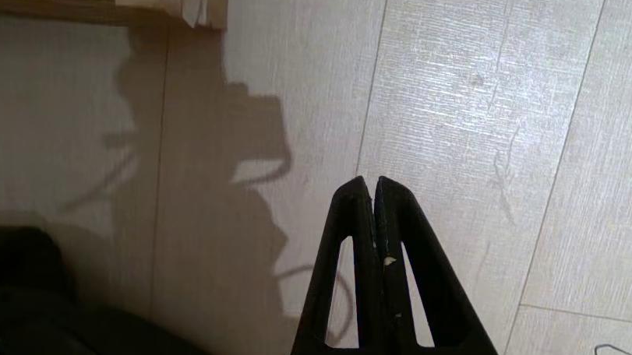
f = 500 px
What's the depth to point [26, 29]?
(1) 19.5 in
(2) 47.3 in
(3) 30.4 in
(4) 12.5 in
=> 1
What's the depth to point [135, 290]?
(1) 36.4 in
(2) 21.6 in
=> 2
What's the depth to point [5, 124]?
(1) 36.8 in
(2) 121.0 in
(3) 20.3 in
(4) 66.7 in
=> 3
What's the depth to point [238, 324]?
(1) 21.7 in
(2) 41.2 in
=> 1
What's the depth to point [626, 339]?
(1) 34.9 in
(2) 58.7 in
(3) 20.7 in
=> 3
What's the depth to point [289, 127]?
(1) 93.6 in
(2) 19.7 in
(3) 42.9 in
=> 2
